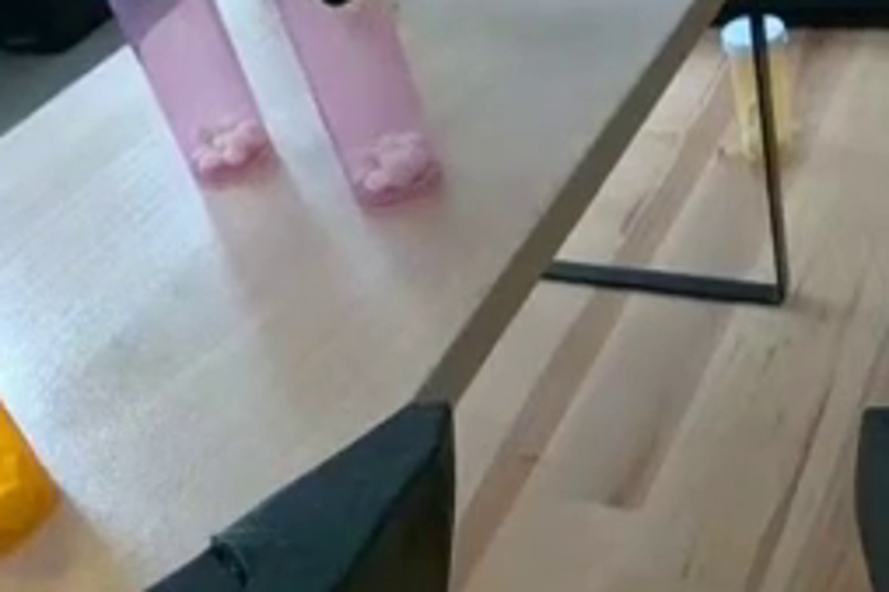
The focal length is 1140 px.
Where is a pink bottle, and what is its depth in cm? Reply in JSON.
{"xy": [344, 40], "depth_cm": 25.0}
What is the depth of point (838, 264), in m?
0.450
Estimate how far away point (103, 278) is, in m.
0.267
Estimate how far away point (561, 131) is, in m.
0.278
